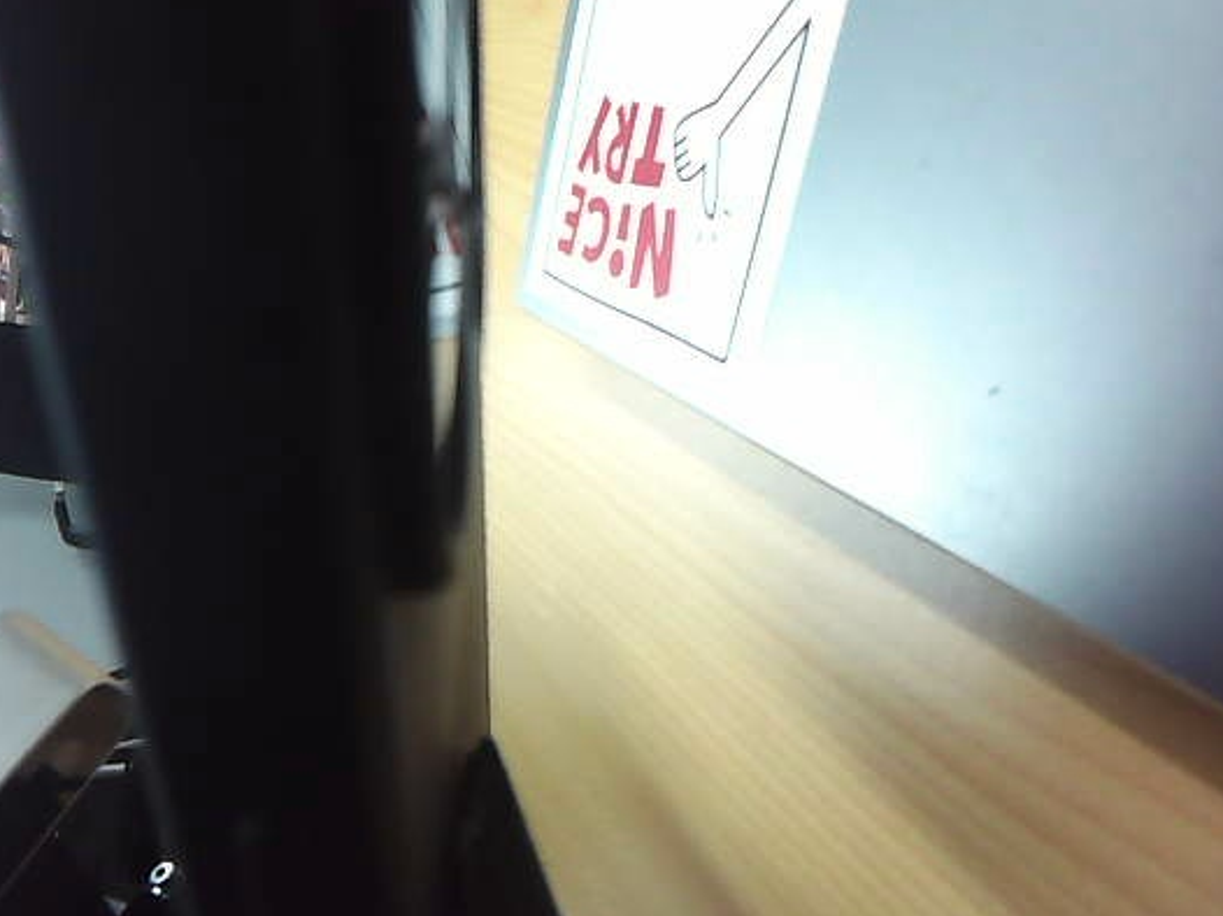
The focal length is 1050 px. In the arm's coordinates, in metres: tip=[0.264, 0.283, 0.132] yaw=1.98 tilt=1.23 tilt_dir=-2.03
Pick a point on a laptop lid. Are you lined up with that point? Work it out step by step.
Laptop lid: at (973, 219)
Going straight down, the gripper lands at: (1119, 760)
Offset right in the picture: about 0.005 m (measured in the arm's xy plane; from this camera angle, the point appears left of the landing spot)
Offset up in the picture: about 0.070 m
Picture right, in the arm's axes = (cos(yaw), sin(yaw)) = (cos(1.98), sin(1.98)) = (-0.398, 0.917)
Picture up, in the arm's axes = (-sin(yaw), cos(yaw)) = (-0.917, -0.398)
Move = offset right * picture right + offset up * picture up = 0.005 * (-0.398, 0.917) + 0.070 * (-0.917, -0.398) = (-0.066, -0.023) m
Goal = tip + move = (0.264, 0.283) + (-0.066, -0.023) = (0.198, 0.260) m
Length of the move = sqrt((-0.066)^2 + (-0.023)^2) = 0.070 m
Lined up (within 0.02 m)? 0.070 >= 0.02, so no
